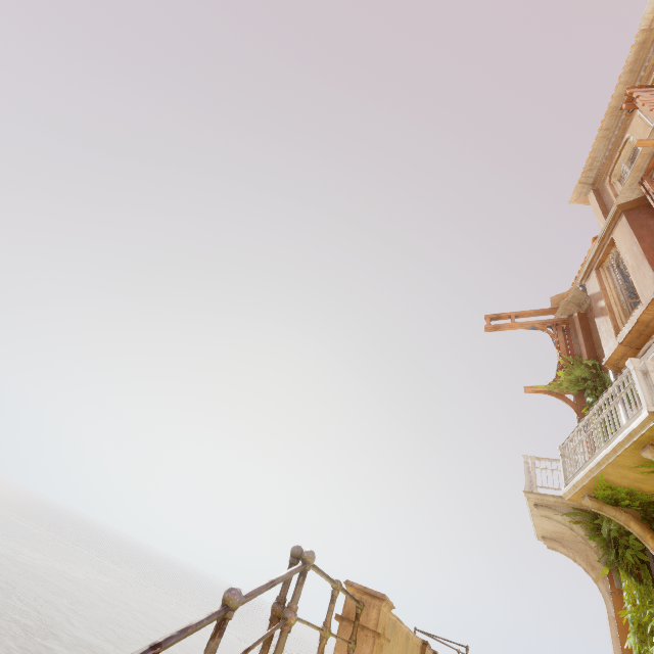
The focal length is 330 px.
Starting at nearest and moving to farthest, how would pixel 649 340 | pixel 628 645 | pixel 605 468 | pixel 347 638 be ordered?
1. pixel 347 638
2. pixel 605 468
3. pixel 628 645
4. pixel 649 340

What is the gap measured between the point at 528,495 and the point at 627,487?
357 cm

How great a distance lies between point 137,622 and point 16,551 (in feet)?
96.3

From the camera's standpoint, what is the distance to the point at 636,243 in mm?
8766

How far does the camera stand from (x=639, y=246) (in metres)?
8.60

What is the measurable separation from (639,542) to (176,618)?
290ft

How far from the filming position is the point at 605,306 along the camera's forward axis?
988 centimetres

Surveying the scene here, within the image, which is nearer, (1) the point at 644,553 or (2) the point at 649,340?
(1) the point at 644,553

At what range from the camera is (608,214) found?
1159 cm

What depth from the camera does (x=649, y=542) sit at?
6164mm

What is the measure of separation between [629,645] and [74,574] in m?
87.2

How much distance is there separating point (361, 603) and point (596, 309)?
11227 millimetres

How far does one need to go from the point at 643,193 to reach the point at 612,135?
4.04 metres

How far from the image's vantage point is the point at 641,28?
10047 millimetres

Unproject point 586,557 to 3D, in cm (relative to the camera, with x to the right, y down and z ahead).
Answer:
(785, 699, 991)

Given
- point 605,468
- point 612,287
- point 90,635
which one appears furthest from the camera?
point 90,635

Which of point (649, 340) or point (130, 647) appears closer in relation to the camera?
point (649, 340)

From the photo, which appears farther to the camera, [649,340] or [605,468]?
[649,340]

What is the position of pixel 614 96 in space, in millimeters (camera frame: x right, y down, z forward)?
(9938, -7961, 11297)

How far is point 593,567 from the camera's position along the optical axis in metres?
9.68

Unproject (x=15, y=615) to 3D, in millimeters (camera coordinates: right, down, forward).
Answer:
(-29469, 27340, 30969)

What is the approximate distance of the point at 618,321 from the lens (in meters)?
9.25

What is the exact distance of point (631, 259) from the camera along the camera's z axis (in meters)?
8.90
